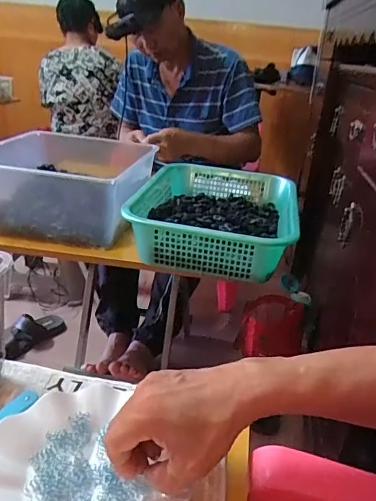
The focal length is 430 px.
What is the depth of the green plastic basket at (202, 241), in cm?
85.7
